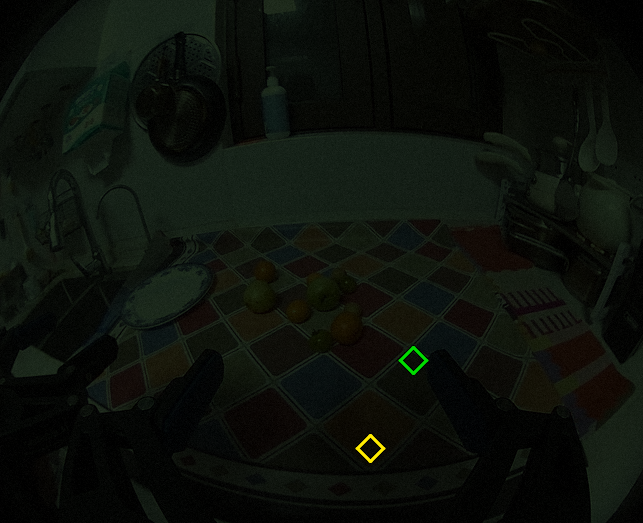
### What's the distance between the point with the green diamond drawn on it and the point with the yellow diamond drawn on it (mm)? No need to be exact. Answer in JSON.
{"estimate_mm": 124}

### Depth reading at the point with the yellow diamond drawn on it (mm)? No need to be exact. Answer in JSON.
{"estimate_mm": 190}

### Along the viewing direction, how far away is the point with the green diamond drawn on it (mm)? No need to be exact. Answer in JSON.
{"estimate_mm": 278}

